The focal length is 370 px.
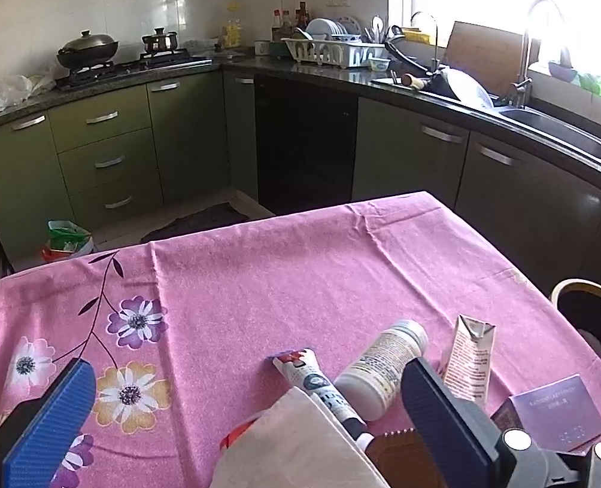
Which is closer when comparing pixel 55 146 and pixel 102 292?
pixel 102 292

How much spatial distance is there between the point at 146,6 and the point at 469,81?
1783 millimetres

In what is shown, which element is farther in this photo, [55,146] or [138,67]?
[138,67]

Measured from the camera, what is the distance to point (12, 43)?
128.6cm

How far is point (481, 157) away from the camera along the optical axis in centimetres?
87.6

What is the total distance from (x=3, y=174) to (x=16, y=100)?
0.400 meters

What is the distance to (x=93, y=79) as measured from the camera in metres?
1.437

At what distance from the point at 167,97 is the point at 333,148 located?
0.866m

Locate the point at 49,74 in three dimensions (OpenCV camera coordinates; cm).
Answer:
(-128.3, -93.2, 146.3)

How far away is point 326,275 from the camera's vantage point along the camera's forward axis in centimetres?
41.6

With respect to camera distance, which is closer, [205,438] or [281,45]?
[205,438]

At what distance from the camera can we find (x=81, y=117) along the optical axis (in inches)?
53.19

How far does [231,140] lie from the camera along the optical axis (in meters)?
1.871

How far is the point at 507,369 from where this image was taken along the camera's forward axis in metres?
0.307

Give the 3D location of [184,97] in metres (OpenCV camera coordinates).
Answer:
(-0.548, -0.728, 1.639)

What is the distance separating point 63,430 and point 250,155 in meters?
1.784

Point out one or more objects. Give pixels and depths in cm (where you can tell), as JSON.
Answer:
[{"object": "tube", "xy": [314, 386]}, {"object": "brown case", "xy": [416, 485], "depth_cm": 15.7}, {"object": "white bottle", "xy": [383, 368], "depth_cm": 25.7}, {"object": "pink tablecloth", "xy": [251, 275], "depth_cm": 40.9}, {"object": "sink counter", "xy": [551, 126], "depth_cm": 98.9}, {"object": "small carton", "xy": [470, 356], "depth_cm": 26.1}]

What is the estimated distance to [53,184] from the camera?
4.541 feet
